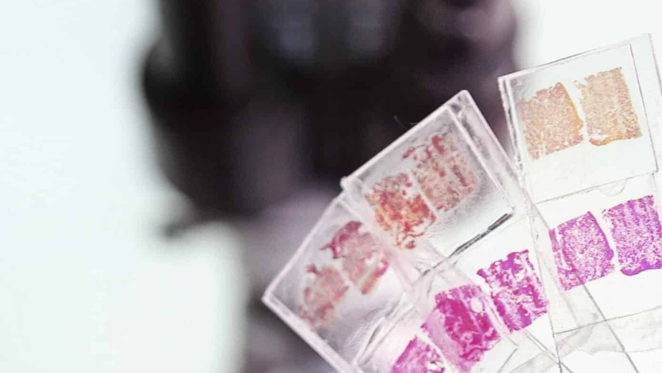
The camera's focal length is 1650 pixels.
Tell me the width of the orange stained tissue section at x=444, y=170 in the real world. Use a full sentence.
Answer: Edge to edge, the orange stained tissue section at x=444, y=170 spans 0.4 inches.
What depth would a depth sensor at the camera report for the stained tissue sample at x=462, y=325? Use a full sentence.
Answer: The distance between the lens and the stained tissue sample at x=462, y=325 is 10.8 inches.
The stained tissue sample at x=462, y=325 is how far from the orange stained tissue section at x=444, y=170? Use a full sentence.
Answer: The distance separating the orange stained tissue section at x=444, y=170 and the stained tissue sample at x=462, y=325 is roughly 1.0 inches.
